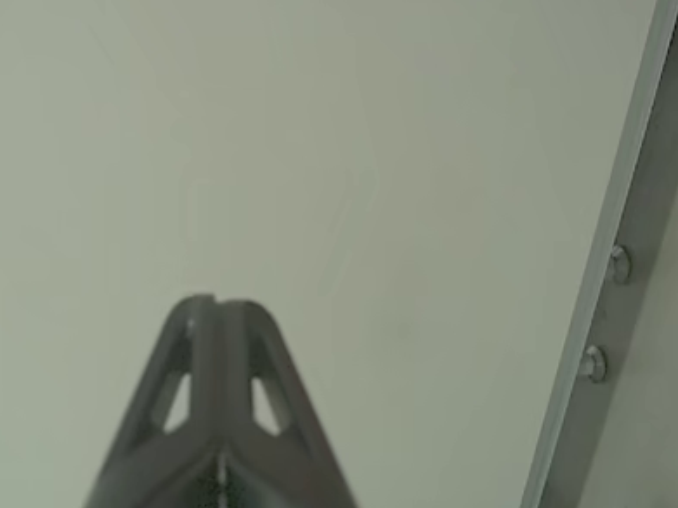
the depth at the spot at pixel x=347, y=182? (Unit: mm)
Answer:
Roughly 706 mm from the viewpoint.
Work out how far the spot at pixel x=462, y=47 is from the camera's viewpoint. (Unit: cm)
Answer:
Depth: 67.4 cm.
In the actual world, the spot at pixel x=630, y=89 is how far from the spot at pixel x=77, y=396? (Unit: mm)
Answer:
Around 528 mm, point to point.
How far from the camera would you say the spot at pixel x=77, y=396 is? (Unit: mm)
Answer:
I'd say 734 mm.
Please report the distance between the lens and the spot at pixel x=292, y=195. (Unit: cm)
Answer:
It's 69.8 cm away.
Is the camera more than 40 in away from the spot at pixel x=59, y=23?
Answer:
No.
